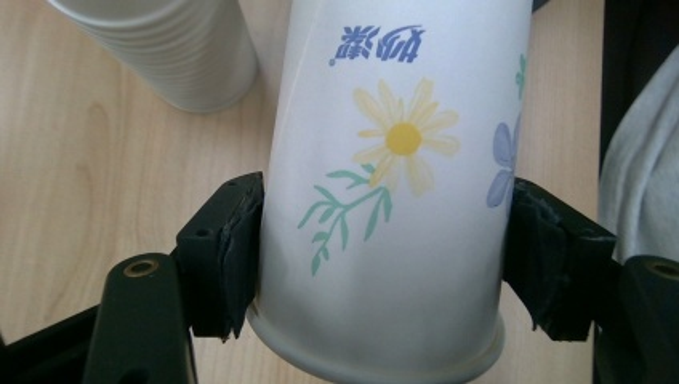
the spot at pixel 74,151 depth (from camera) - 226 mm
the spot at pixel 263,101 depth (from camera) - 236 mm
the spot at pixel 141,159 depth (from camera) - 228 mm
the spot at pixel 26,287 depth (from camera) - 216 mm
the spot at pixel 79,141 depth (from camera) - 227 mm
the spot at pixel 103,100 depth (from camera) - 231 mm
